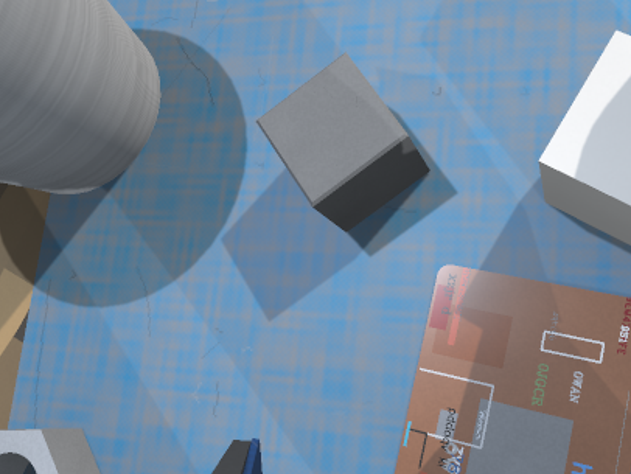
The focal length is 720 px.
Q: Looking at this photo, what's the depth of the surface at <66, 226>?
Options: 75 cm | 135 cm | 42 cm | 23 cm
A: 23 cm
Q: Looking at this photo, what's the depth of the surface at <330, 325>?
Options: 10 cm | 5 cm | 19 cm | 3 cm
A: 19 cm
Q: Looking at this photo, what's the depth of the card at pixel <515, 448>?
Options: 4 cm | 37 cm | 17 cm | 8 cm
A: 17 cm
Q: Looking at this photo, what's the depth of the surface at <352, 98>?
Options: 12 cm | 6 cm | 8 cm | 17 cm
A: 17 cm
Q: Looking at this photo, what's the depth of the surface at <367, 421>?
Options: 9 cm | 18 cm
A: 18 cm
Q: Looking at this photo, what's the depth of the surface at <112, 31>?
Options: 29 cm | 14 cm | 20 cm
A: 20 cm
